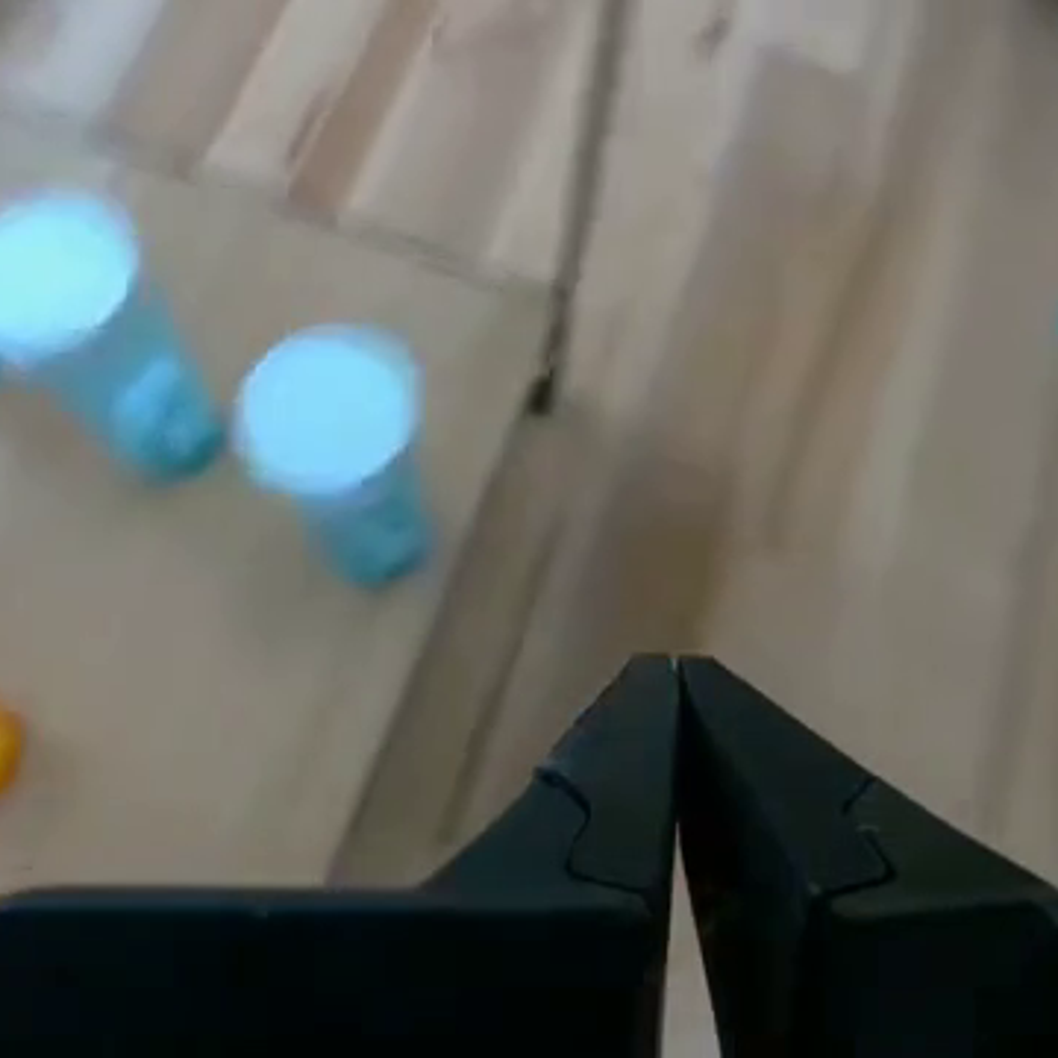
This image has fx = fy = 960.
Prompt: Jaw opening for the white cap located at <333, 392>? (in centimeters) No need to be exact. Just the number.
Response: 3

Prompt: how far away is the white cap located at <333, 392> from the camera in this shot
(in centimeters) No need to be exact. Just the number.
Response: 14

